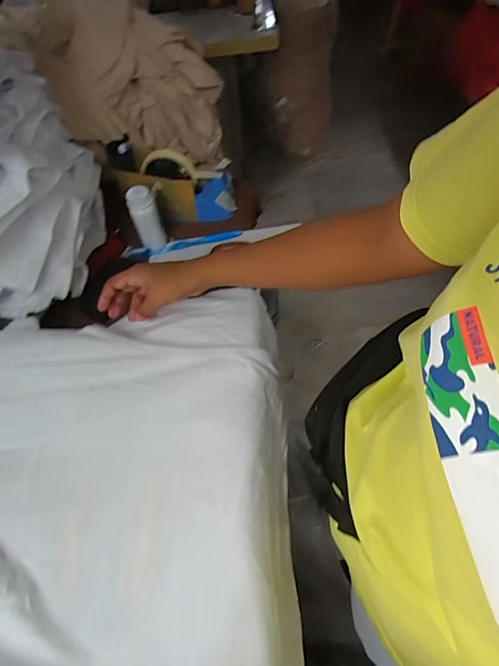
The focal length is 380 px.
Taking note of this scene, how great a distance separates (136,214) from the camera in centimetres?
55.5

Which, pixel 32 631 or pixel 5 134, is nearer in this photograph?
pixel 32 631

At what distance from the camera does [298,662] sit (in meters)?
0.403

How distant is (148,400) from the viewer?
1.531ft

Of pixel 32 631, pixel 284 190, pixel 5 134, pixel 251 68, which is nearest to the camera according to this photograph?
pixel 32 631

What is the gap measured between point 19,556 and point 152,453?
163 mm

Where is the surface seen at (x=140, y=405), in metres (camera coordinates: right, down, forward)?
(-0.134, 0.089, 0.465)

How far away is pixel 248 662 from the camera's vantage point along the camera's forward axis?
34.4cm

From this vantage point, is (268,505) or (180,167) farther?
(180,167)

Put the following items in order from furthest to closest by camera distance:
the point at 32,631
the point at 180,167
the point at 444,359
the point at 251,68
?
the point at 251,68, the point at 180,167, the point at 32,631, the point at 444,359

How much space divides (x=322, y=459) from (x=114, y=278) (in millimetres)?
327

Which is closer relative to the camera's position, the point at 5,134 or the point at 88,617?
the point at 88,617

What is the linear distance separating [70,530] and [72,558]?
0.092ft

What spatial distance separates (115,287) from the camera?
481 mm

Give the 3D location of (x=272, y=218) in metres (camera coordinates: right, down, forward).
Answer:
(0.107, -0.525, 1.733)

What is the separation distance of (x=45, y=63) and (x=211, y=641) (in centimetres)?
76.7

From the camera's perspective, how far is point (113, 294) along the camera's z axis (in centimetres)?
48.6

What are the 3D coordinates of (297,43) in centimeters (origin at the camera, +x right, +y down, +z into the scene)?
(17.5, -106.1, 138.1)

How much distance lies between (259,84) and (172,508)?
5.403ft

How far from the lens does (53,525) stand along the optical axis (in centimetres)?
41.2

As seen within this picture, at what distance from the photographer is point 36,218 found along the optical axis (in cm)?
44.8

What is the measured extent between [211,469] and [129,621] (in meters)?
0.162

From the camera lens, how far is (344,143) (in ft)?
6.176
